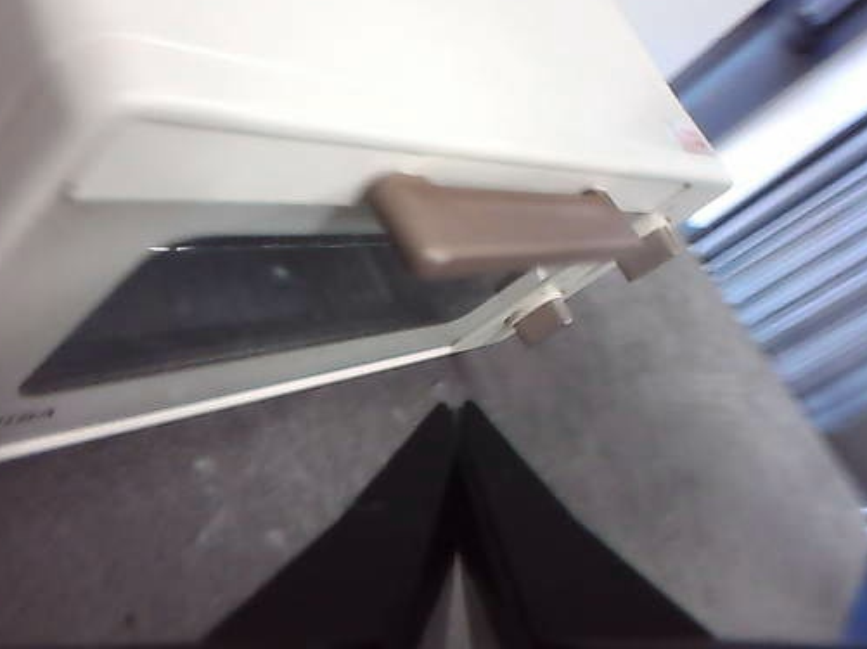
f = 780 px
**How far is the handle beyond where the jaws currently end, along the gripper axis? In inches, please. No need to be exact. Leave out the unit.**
3

